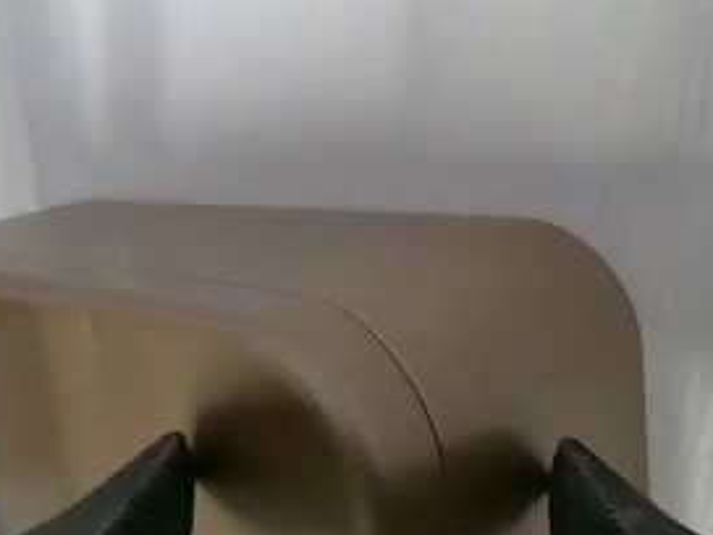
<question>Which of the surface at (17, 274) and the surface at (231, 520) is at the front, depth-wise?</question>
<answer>The surface at (231, 520).</answer>
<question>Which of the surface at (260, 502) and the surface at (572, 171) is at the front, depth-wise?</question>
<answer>The surface at (260, 502).</answer>
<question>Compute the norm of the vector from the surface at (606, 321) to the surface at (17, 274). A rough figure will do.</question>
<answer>100 mm.</answer>
